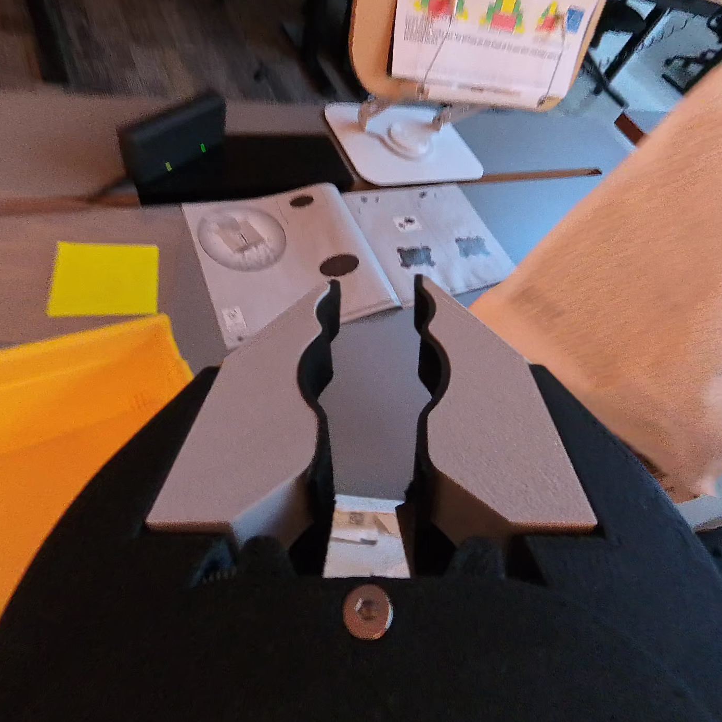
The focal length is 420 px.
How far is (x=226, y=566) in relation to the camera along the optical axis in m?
0.069

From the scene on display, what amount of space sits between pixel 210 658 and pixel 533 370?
0.246ft

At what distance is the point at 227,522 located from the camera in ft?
0.221

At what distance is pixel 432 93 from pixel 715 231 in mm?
342

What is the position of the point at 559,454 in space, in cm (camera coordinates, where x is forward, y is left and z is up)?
(7.4, -3.5, -1.6)

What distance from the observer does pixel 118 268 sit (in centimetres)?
38.5

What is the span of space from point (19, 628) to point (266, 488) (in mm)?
33

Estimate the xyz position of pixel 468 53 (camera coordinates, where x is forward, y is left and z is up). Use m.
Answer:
(0.425, -0.119, 0.341)

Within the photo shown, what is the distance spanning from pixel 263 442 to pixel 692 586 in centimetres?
6.7

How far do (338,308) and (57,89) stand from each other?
6.076 feet

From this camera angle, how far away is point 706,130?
0.573 ft

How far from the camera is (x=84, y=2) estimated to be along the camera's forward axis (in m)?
1.626

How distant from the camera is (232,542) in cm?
6.8

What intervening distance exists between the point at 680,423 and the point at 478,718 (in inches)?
10.72

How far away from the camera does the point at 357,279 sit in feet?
1.470

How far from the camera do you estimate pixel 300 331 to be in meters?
0.106

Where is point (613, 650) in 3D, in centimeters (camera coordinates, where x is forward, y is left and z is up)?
(4.9, -2.8, -3.2)

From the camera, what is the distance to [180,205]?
0.437 meters
